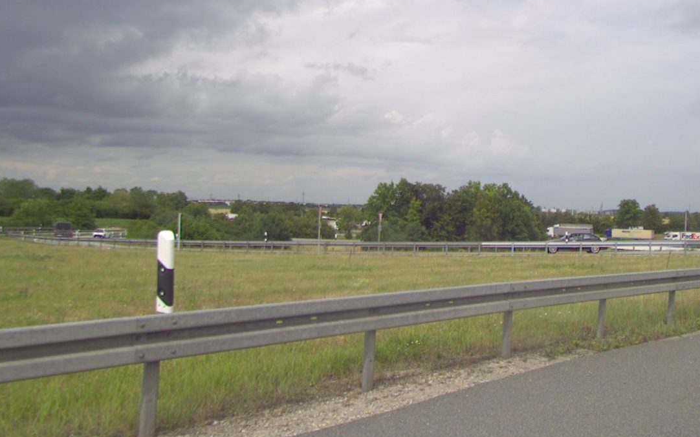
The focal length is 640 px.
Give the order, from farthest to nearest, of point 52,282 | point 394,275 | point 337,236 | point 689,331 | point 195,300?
point 337,236, point 394,275, point 52,282, point 195,300, point 689,331

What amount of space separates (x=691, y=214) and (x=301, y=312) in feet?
145

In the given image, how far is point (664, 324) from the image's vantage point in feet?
27.0

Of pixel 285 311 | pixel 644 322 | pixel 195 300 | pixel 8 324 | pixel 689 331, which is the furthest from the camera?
pixel 195 300

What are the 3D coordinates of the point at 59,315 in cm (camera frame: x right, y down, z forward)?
(-453, 145, 1038)

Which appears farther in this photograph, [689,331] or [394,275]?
[394,275]

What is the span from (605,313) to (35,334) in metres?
8.17

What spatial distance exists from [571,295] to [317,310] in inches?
184

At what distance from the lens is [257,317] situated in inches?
396

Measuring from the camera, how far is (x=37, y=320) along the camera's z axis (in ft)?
32.5

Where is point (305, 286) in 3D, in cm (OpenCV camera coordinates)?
(-95, 144, 1429)

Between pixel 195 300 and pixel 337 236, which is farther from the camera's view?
pixel 337 236

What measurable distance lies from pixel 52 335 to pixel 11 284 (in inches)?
257

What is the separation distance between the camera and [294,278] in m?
16.8

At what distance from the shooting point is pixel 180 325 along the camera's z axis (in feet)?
30.9

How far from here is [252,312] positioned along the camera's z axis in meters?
10.7

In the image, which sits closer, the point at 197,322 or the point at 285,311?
the point at 197,322

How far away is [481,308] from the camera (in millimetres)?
6489

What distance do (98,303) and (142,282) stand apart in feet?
10.8

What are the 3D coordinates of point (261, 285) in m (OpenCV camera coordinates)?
(-1.95, 1.44, 14.55)

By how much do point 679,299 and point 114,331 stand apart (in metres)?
9.63

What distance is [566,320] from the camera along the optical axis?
29.9 feet

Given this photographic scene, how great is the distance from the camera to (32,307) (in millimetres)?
11169
